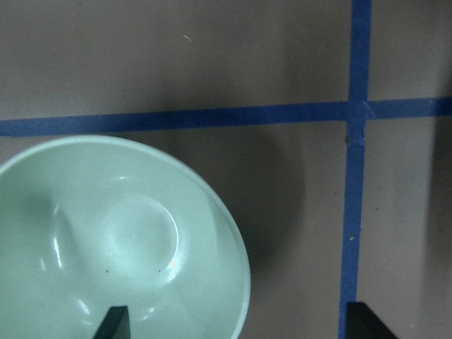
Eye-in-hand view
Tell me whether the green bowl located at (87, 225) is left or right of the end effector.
left
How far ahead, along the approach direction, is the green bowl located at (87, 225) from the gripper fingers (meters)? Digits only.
0.053
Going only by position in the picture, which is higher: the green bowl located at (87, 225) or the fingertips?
the green bowl located at (87, 225)
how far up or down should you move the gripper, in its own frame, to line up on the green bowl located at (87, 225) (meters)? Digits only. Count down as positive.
-0.027
